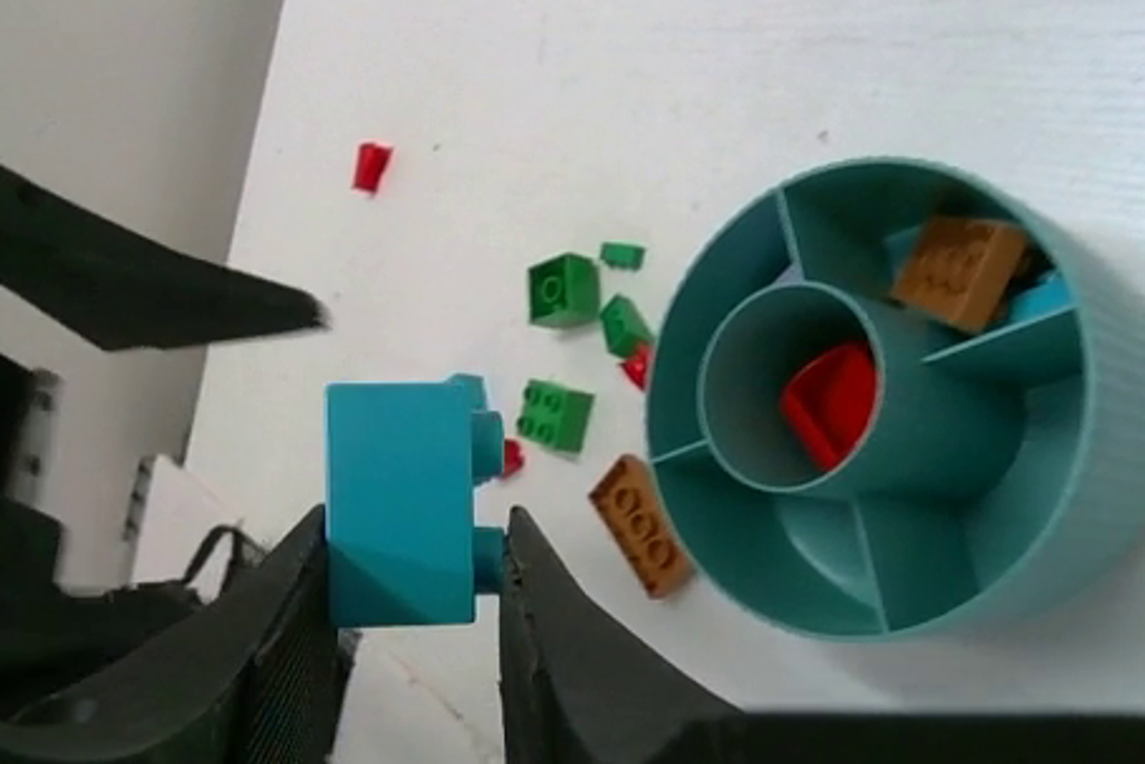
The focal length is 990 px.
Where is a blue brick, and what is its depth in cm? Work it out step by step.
Location: (404, 503)
Edge pixels: (414, 384), (414, 624)
Span in pixels = 624 − 384 = 240 px
Actual span ≈ 3.3 cm
Depth = focal length × actual span ÷ span in pixels = 990 × 3.3 ÷ 240 = 13.6 cm
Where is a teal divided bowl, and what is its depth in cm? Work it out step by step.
Location: (1095, 530)
Edge pixels: (914, 162), (914, 634)
Span in pixels = 634 − 162 = 472 px
Actual span ≈ 14.1 cm
Depth = focal length × actual span ÷ span in pixels = 990 × 14.1 ÷ 472 = 29.6 cm
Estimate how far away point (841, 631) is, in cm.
30.1
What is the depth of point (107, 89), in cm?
86.9
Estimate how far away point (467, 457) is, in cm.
13.5
